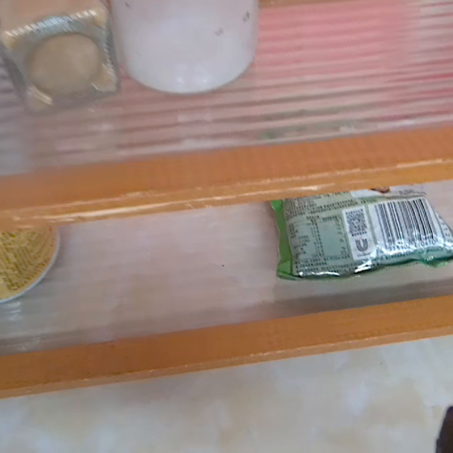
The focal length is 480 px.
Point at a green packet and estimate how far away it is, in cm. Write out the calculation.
Position in the image: (354, 232)
Endpoints: (280, 241), (445, 223)
Size in the image = √((445 − 280)² + (241 − 223)²) = 166 px
Actual size ≈ 10.0 cm
Distance = focal length × actual size / size in the image = 480 × 10.0 / 166 = 28.9 cm
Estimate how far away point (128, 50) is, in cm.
19.6
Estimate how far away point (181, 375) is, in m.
0.278
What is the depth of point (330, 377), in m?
0.275
